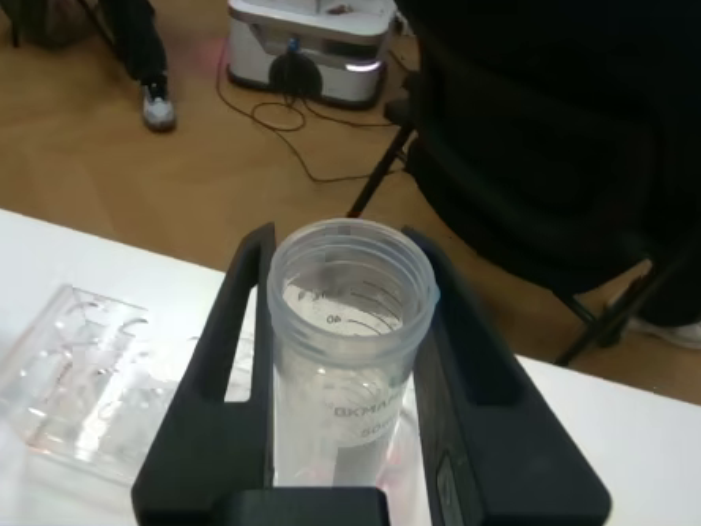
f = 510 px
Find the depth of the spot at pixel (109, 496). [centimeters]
29 centimeters.
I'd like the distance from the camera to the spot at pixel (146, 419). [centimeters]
31 centimeters.
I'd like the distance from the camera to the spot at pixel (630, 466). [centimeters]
36 centimeters.
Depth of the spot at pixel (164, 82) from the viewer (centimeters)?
169 centimeters.
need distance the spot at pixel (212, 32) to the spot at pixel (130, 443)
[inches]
88 inches.
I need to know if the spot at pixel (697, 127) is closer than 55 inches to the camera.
Yes.
